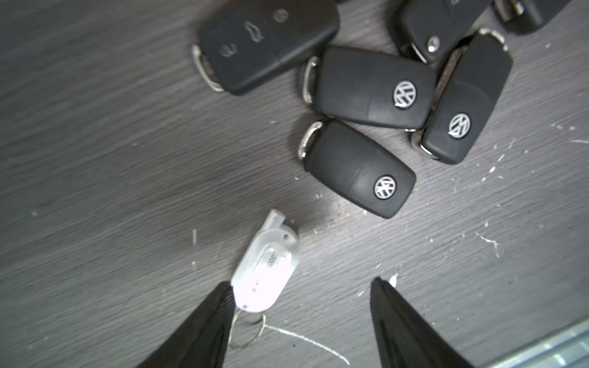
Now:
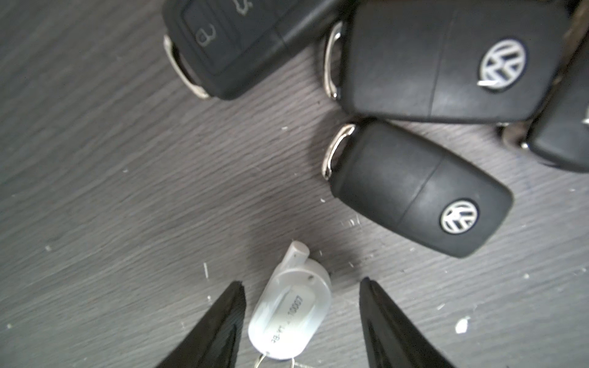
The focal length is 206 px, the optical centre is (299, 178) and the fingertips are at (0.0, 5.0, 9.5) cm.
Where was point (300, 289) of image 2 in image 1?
[276, 246]
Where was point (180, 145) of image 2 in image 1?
[188, 127]
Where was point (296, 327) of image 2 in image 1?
[271, 280]
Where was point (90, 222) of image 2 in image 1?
[89, 188]
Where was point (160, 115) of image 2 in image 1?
[175, 101]
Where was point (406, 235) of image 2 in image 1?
[353, 200]
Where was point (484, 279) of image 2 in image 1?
[405, 243]
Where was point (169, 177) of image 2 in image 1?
[174, 152]
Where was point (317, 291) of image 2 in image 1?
[289, 249]
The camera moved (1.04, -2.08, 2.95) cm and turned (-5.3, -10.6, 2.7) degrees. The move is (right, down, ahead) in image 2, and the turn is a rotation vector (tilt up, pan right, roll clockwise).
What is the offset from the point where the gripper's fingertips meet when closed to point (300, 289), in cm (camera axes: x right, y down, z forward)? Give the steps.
Same point in image 1: (276, 246)
Lens distortion: small
Corrected for the turn = (276, 246) rotated by (5.3, 10.6, -2.7) degrees = (317, 225)
Shift in y = 225 - 289 = -64 px
Pixels from centre = 225 - 178 = 47 px
Depth = (focal length × move down - pixels from centre × move ahead) / shift = (206 × (-2.08) - 47 × 2.95) / (-64) = (-428.48 - 138.65) / (-64) = -567.13 / (-64) = 8.9 cm
Right of the camera ≈ 0.0 cm
Down from the camera ≈ 4.5 cm
From the fingertips = (right, down, depth) - fingertips = (0.0, 4.5, 8.9) - (0.0, 5.0, 9.5) = (0.0, -0.5, -0.6) cm
Between the fingers? yes
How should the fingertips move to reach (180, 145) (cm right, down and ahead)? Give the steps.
Same point in image 1: (188, 127)
Lens distortion: small
Corrected for the turn = (188, 127) rotated by (5.3, 10.6, -2.7) degrees = (229, 115)
Shift in x = 229 - 180 = 49 px
Pixels from centre = 229 - 299 = -70 px
Depth = (focal length × move right - pixels from centre × move ahead) / shift = (206 × 1.04 - (-70) × 2.95) / 49 = (214.24 - (-206.5)) / 49 = 420.74 / 49 = 8.6 cm
Right of the camera = (x - centre x) × depth / focal length = (180 - 299) × 8.6 / 206 = -5.0 cm
Down from the camera = (y - centre y) × depth / focal length = (145 - 178) × 8.6 / 206 = -1.4 cm
From the fingertips = (right, down, depth) - fingertips = (-5.0, -1.4, 8.6) - (0.0, 5.0, 9.5) = (-5.0, -6.4, -0.9) cm
Between the fingers? no
